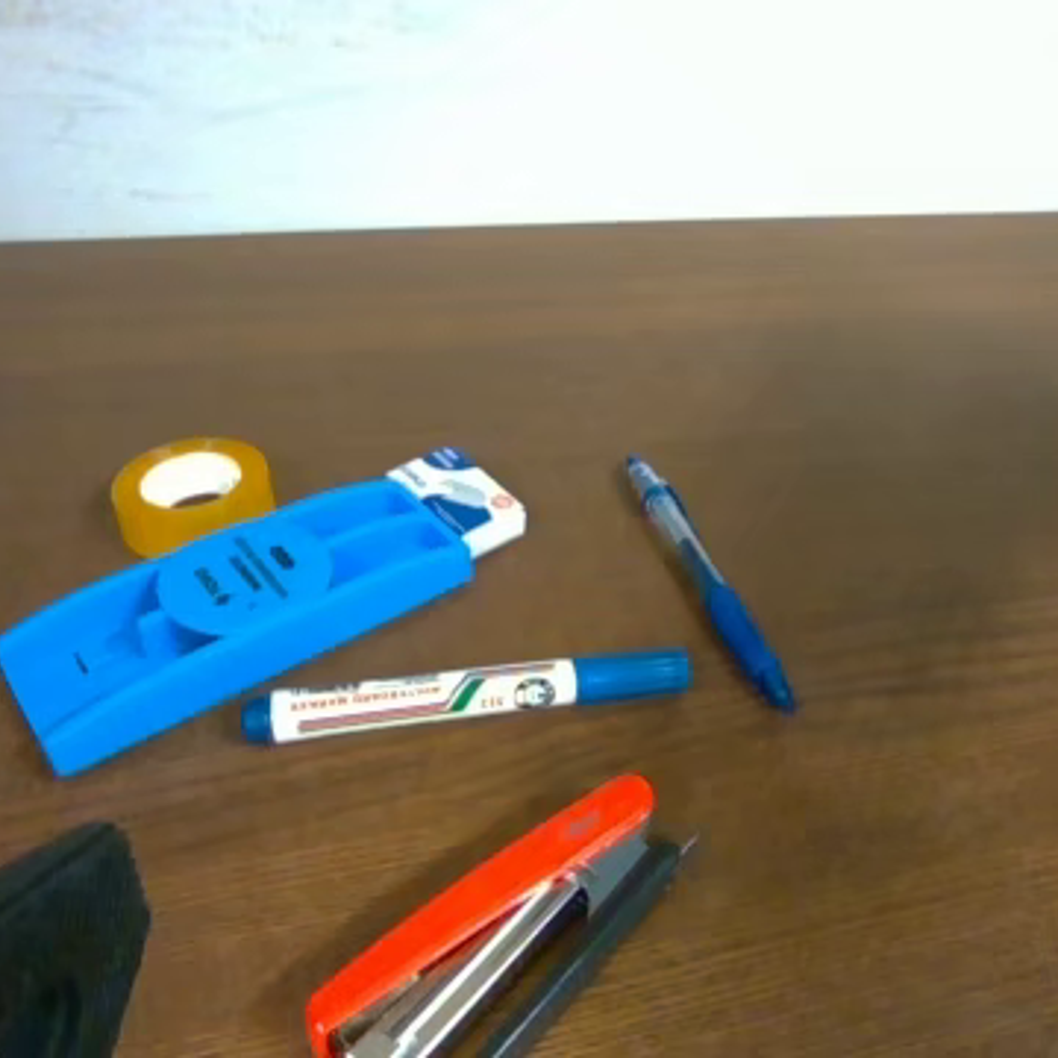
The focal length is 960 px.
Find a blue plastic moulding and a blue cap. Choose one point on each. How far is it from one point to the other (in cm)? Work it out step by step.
Blue plastic moulding: pixel (183, 630), depth ≈ 29.1 cm
Blue cap: pixel (639, 674), depth ≈ 31.2 cm
Offset in the image plane ≈ 14.1 cm
Depth offset = 31.2 - 29.1 = 2.1 cm
Total distance = √(offset in the image plane² + depth offset²) = √(14.1² + 2.1²) = 14.3 cm
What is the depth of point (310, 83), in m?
0.539
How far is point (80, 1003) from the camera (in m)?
0.084
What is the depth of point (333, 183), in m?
0.575
